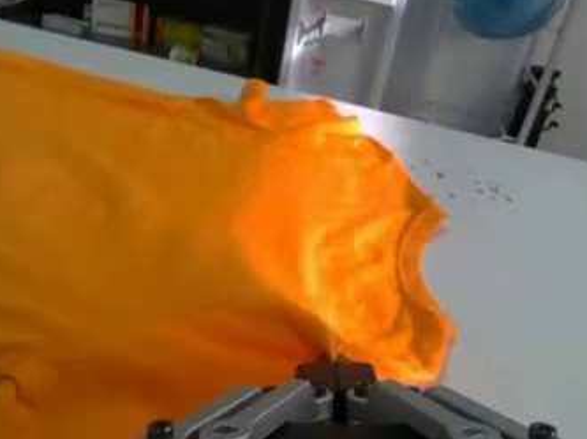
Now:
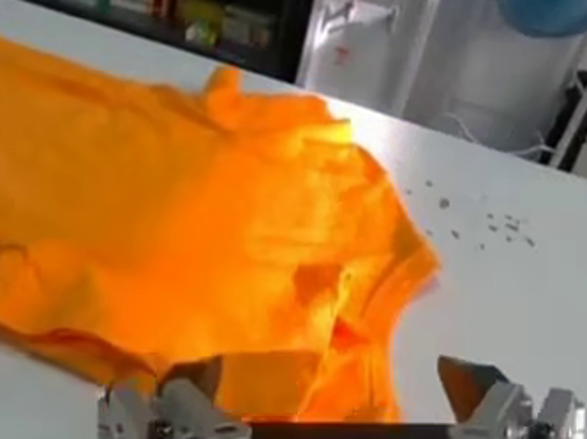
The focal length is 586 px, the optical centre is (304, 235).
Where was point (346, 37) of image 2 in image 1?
[321, 49]
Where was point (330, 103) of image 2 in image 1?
[336, 105]
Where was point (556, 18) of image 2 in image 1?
[507, 21]
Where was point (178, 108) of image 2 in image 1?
[223, 115]
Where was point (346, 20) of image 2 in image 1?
[320, 33]
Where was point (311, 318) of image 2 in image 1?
[363, 253]
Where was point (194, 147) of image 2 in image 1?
[244, 144]
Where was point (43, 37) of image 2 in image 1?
[95, 66]
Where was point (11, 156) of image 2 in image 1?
[113, 157]
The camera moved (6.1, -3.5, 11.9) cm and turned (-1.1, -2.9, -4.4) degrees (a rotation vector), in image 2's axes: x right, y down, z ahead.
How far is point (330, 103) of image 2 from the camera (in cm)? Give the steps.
Match in image 1: (336, 105)
Lens distortion: small
With the camera's turn undone = (336, 105) rotated by (1.1, 2.9, 4.4) degrees = (376, 97)
Shift in x = 376 - 330 = 46 px
Pixels from centre = 376 - 304 = 72 px
Depth = (focal length * move right - pixels from centre * move ahead) / shift = (586 * 6.1 - 72 * 11.9) / 46 = (3574.6 - 856.8) / 46 = 2717.8 / 46 = 59.1 cm
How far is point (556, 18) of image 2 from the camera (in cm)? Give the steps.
Match in image 1: (507, 21)
Lens distortion: small
With the camera's turn undone = (507, 21) rotated by (1.1, 2.9, 4.4) degrees = (559, 22)
Shift in y = 22 - 18 = 4 px, too small to triangulate
Depth by eye: about 128.8 cm
